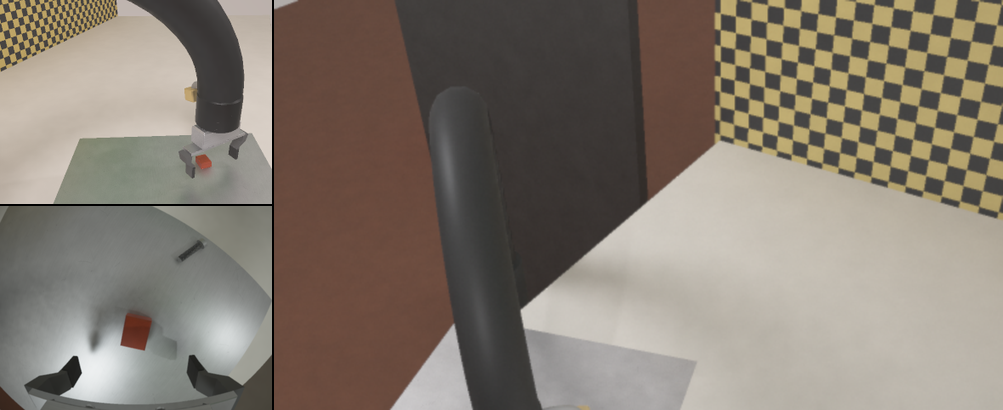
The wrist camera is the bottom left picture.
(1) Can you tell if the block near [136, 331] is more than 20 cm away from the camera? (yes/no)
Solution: no
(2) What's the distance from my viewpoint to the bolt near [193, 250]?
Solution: ~4.1 in
